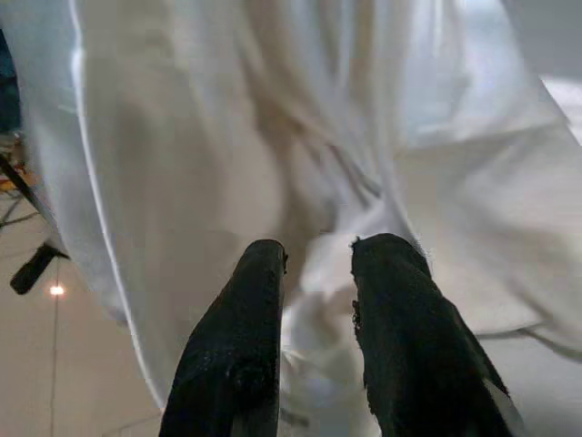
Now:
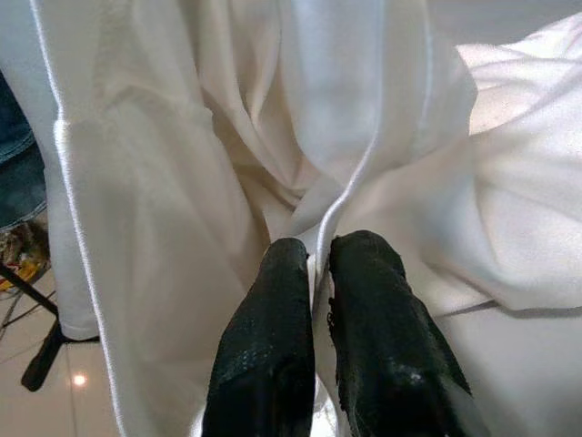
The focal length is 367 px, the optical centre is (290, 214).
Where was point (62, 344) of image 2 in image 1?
[54, 257]
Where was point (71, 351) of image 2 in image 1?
[61, 265]
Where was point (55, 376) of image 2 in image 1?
[44, 285]
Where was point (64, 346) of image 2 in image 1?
[55, 259]
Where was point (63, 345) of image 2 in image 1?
[55, 258]
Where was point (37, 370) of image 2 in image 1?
[27, 276]
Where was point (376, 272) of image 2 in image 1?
on the gripper
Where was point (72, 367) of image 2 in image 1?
[60, 280]
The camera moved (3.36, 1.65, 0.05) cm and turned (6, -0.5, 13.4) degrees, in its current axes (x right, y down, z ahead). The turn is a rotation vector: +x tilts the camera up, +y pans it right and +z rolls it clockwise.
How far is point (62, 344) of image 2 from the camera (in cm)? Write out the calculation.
In image 1: (54, 257)
Lens distortion: small
Corrected for the turn = (54, 257) rotated by (-6, 0.5, -13.4) degrees = (74, 351)
Parallax in x = 74 - 62 = 12 px
Pixels from centre = 74 - 290 = -216 px
Depth = (focal length * move right - pixels from centre * move ahead) / parallax = (367 * 3.36 - (-216) * 0.05) / 12 = (1233.12 - (-10.8)) / 12 = 1243.92 / 12 = 103.7 cm
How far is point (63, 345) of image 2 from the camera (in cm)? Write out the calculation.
In image 1: (55, 258)
Lens distortion: small
Corrected for the turn = (55, 258) rotated by (-6, 0.5, -13.4) degrees = (75, 351)
Parallax in x = 75 - 63 = 12 px
Pixels from centre = 75 - 290 = -215 px
Depth = (focal length * move right - pixels from centre * move ahead) / parallax = (367 * 3.36 - (-215) * 0.05) / 12 = (1233.12 - (-10.75)) / 12 = 1243.87 / 12 = 103.7 cm
